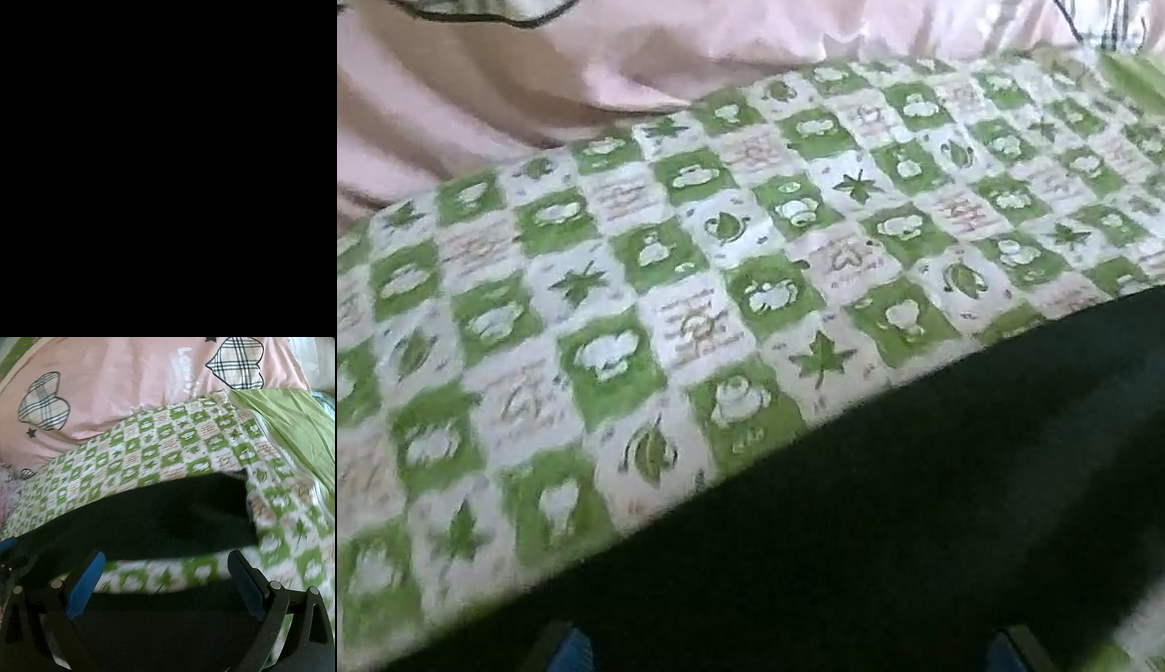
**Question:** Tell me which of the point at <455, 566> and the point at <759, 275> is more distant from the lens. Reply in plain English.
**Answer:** Between the point at <455, 566> and the point at <759, 275>, the object deeper in the scene is the point at <759, 275>.

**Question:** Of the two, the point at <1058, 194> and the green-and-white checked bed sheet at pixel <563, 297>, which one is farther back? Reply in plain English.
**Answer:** Checking the point at <1058, 194> against the green-and-white checked bed sheet at pixel <563, 297>, the farther from the camera turns out to be the point at <1058, 194>.

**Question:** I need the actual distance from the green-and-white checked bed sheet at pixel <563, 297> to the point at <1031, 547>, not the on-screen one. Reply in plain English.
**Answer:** distance from the green-and-white checked bed sheet at pixel <563, 297> to the point at <1031, 547> is roughly 8.6 inches

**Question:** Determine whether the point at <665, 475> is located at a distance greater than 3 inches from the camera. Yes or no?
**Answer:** yes

